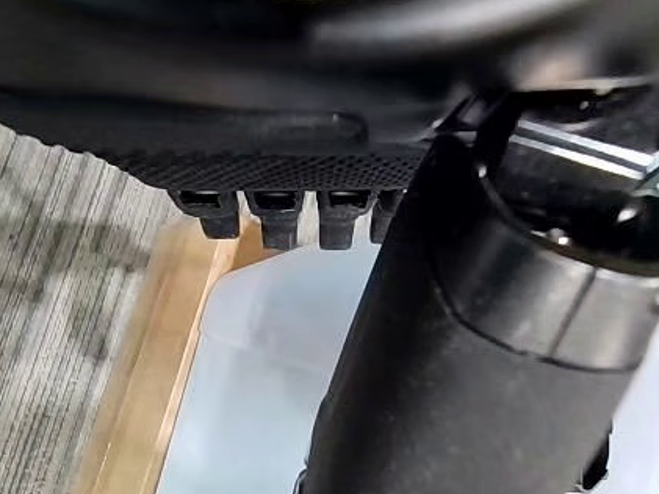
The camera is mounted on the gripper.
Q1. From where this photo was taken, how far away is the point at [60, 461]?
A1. 52.9 cm

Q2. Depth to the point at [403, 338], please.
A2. 7.0 cm

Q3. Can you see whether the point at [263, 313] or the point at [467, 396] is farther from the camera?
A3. the point at [263, 313]

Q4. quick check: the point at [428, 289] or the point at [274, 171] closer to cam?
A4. the point at [428, 289]

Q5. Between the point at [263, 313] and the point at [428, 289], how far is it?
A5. 32.0 cm

